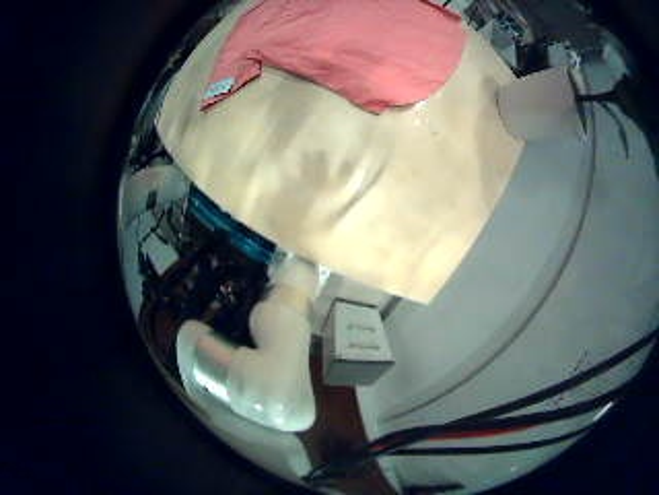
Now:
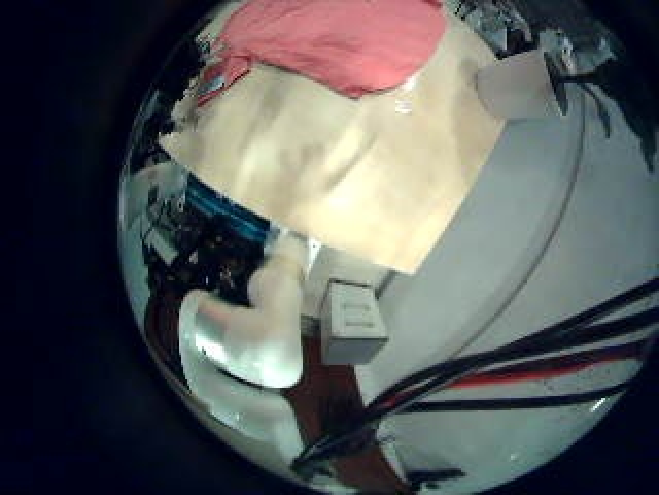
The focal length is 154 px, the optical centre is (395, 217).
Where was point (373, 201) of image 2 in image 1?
[391, 225]
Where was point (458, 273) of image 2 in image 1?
[470, 297]
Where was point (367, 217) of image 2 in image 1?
[383, 243]
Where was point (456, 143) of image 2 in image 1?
[478, 164]
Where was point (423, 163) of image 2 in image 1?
[444, 186]
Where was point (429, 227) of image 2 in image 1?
[448, 254]
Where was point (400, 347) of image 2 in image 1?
[405, 369]
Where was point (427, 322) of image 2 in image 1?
[436, 347]
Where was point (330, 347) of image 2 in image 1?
[332, 367]
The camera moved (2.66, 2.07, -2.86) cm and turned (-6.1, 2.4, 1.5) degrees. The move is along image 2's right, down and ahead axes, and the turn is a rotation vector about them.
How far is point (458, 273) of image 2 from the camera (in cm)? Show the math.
Match in image 1: (470, 297)
Lens distortion: too large to triangulate
Estimated depth ~ 80.0 cm
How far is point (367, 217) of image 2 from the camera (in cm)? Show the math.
Match in image 1: (383, 243)
Lens distortion: small
Corrected for the turn = (383, 243) rotated by (6.1, -2.4, -1.5) degrees = (377, 227)
Disparity in x = 377 - 367 = 10 px
Pixels from centre = 377 - 395 = -18 px
Depth = (focal length * move right - pixels from centre * move ahead) / disparity = (154 * 2.66 - (-18) * (-2.86)) / 10 = (409.64 - 51.48) / 10 = 358.16 / 10 = 35.8 cm
